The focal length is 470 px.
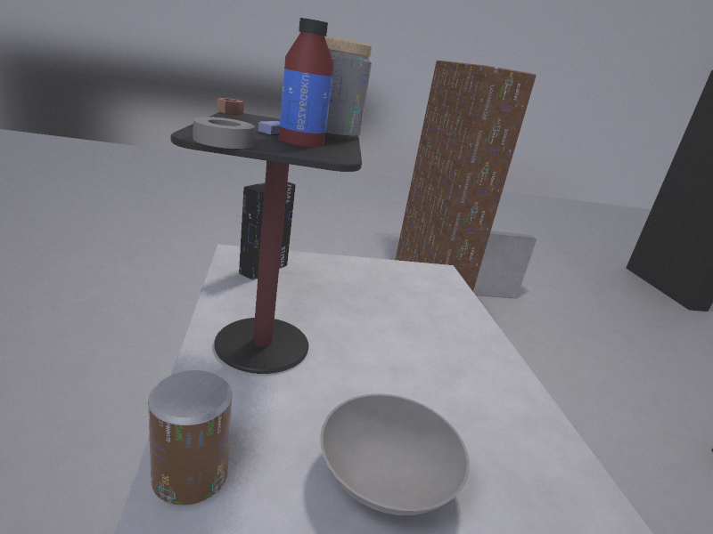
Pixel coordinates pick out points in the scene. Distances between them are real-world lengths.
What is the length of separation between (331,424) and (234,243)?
7.920ft

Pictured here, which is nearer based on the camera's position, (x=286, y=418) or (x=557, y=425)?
(x=286, y=418)

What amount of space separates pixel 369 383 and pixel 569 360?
1833 millimetres

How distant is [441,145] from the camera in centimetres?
209.0

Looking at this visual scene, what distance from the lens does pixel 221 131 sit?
448 mm

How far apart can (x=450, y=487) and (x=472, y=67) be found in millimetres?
1706

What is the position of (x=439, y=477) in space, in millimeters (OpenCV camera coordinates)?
(91, 231, 512)

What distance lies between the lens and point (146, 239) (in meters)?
2.67

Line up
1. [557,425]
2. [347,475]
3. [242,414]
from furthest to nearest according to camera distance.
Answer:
1. [557,425]
2. [242,414]
3. [347,475]

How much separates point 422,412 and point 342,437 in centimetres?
10.2

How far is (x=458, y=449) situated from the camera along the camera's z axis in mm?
521

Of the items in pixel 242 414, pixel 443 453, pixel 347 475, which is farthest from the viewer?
pixel 242 414

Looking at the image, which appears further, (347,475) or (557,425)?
(557,425)

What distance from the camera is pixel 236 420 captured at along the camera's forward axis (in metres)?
0.56

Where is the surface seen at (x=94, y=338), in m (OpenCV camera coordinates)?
(-1.007, 0.275, 1.790)

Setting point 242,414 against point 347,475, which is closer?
point 347,475

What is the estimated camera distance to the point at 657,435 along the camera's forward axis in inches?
70.30

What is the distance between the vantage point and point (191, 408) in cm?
41.6

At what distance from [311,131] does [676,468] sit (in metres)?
1.83

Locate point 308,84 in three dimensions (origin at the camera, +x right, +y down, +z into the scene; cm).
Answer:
(-5.1, -19.5, 50.0)

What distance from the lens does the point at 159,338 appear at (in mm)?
1854

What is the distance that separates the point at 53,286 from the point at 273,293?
1882mm

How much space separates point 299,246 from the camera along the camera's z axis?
2933 millimetres
